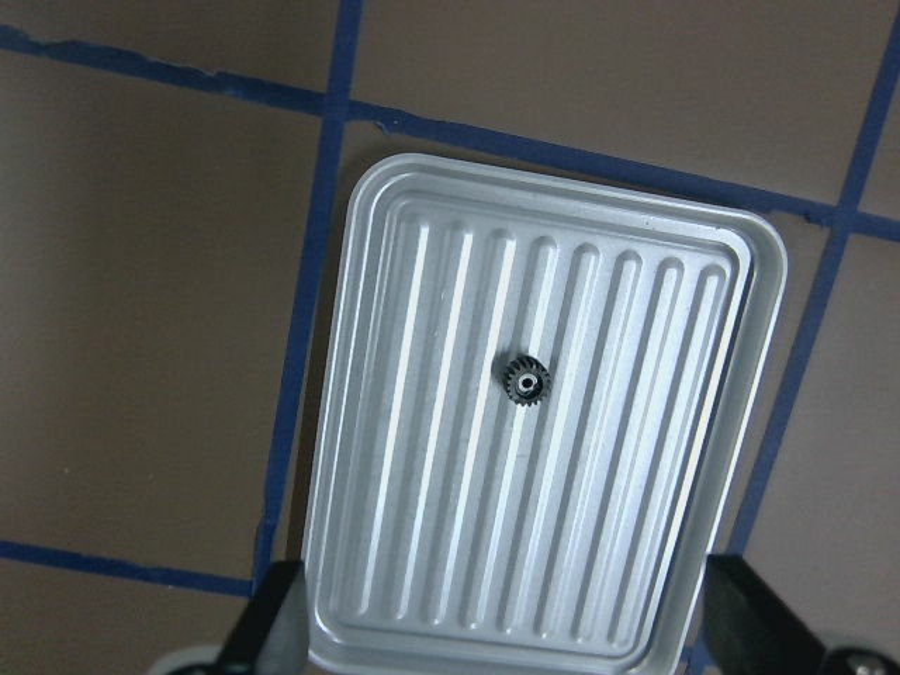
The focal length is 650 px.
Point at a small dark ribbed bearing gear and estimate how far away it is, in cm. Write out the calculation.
Position in the image: (526, 378)
Opposite edges: (509, 364), (543, 399)
Apparent size = sqrt((543 - 509)^2 + (399 - 364)^2) = 49 px
True size ≈ 2.3 cm
Depth = focal length * true size / apparent size = 650 * 2.3 / 49 = 30.5 cm
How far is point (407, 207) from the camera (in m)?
0.292
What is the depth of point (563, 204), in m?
0.295
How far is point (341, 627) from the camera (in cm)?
34.0
